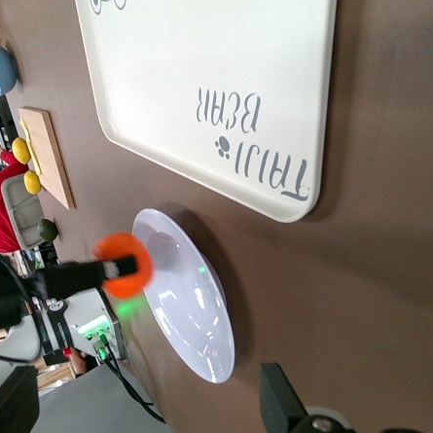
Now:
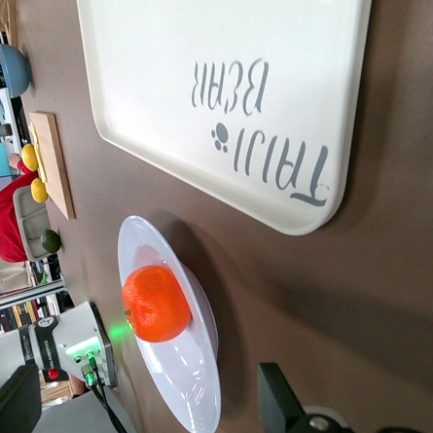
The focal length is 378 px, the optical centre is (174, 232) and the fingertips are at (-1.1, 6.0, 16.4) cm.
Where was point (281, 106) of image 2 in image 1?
[271, 129]
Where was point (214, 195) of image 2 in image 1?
[219, 191]
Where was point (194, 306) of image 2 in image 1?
[209, 279]
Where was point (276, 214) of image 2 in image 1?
[271, 206]
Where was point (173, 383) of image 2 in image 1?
[189, 344]
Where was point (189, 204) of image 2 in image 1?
[196, 198]
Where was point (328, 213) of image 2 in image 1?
[309, 206]
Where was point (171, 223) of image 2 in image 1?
[180, 212]
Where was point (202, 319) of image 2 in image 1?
[217, 289]
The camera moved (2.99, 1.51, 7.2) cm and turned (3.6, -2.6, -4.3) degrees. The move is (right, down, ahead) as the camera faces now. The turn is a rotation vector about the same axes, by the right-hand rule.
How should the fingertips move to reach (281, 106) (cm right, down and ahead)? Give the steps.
Same point in image 1: (271, 129)
Lens distortion: small
With the camera's turn undone = (271, 129) rotated by (-3.6, 2.6, 4.3) degrees = (295, 161)
Disparity in y = 161 - 106 = 55 px
Pixels from centre = 161 - 232 = -71 px
Depth = (focal length * move down - pixels from centre * move ahead) / disparity = (378 * 1.51 - (-71) * 7.2) / 55 = (570.78 - (-511.2)) / 55 = 1081.98 / 55 = 19.7 cm
Right of the camera = (x - centre x) * depth / focal length = (281 - 174) * 19.7 / 378 = 5.6 cm
Down from the camera = (y - centre y) * depth / focal length = (106 - 232) * 19.7 / 378 = -6.6 cm
Offset = (right, down, depth) - fingertips = (5.6, -6.6, 19.7) - (-1.1, 6.0, 16.4) = (6.7, -12.6, 3.3) cm
Between the fingers? no
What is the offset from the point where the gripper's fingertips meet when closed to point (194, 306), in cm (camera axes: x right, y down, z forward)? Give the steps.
Same point in image 1: (209, 279)
Lens distortion: small
With the camera's turn undone = (209, 279) rotated by (-3.6, 2.6, 4.3) degrees = (222, 307)
Disparity in x = 222 - 194 = 28 px
Pixels from centre = 222 - 174 = 48 px
Depth = (focal length * move right - pixels from centre * move ahead) / disparity = (378 * 2.99 - 48 * 7.2) / 28 = (1130.22 - 345.6) / 28 = 784.62 / 28 = 28.0 cm
Right of the camera = (x - centre x) * depth / focal length = (194 - 174) * 28.0 / 378 = 1.5 cm
Down from the camera = (y - centre y) * depth / focal length = (306 - 232) * 28.0 / 378 = 5.5 cm
Offset = (right, down, depth) - fingertips = (1.5, 5.5, 28.0) - (-1.1, 6.0, 16.4) = (2.6, -0.5, 11.6) cm
Between the fingers? no
